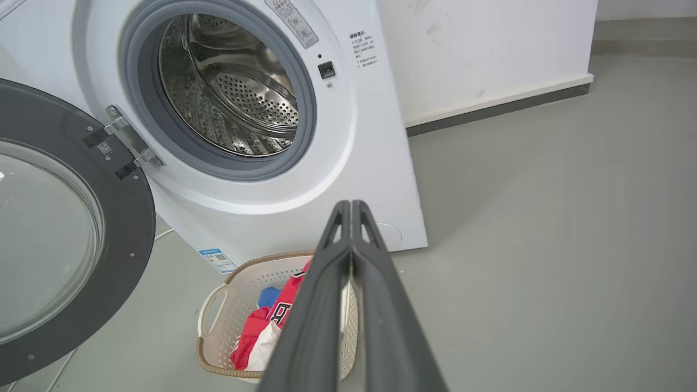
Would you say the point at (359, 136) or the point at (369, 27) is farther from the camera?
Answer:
From the camera's viewpoint, the farther of the point at (359, 136) and the point at (369, 27) is the point at (359, 136).
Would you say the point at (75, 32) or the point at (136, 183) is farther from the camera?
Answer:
From the camera's viewpoint, the farther of the point at (75, 32) and the point at (136, 183) is the point at (136, 183).
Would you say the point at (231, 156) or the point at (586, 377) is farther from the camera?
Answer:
From the camera's viewpoint, the farther of the point at (231, 156) and the point at (586, 377) is the point at (231, 156).
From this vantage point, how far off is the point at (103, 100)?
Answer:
The distance between the lens and the point at (103, 100) is 480 millimetres.
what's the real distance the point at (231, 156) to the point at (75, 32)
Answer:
The point at (231, 156) and the point at (75, 32) are 316 millimetres apart.
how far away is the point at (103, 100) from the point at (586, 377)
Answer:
The direct distance between the point at (586, 377) and the point at (103, 100) works out to 953 millimetres.
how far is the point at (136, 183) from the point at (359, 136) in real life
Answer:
The point at (136, 183) lies at a distance from the point at (359, 136) of about 441 millimetres.
